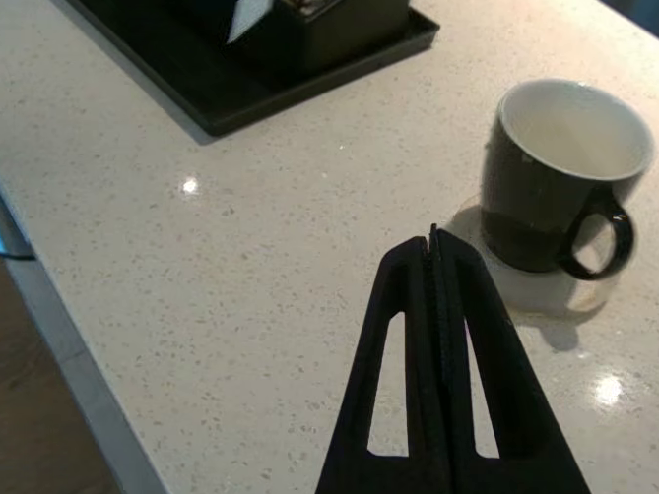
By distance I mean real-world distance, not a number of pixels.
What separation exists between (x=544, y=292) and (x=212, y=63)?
0.316 metres

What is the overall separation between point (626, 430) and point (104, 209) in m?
0.343

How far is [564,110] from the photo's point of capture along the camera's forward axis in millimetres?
392

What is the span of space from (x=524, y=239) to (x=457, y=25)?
1.015 feet

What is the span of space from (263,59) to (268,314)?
23.9 centimetres

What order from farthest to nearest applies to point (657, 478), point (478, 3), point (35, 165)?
point (478, 3) → point (35, 165) → point (657, 478)

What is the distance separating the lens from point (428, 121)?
0.507 meters

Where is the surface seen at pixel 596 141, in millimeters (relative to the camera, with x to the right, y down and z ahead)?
(167, -66, 388)

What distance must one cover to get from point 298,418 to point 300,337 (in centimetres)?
5.1

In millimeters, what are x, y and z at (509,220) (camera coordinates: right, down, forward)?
(109, -16, 377)

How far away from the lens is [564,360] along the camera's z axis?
0.364 meters

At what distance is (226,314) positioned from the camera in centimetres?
37.7

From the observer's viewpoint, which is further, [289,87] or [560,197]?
[289,87]

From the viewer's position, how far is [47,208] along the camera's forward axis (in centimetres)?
41.9

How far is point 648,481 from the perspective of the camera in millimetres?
316

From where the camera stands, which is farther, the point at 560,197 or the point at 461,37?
the point at 461,37

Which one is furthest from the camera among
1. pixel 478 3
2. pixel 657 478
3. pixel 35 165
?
pixel 478 3

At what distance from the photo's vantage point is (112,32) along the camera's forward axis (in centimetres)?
52.0

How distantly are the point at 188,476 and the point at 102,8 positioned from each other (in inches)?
16.81

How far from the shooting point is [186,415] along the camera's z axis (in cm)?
33.2

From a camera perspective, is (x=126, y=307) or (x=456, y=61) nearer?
(x=126, y=307)

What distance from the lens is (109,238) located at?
40.7cm

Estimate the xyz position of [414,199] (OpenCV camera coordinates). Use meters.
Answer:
(0.061, -0.033, 0.449)
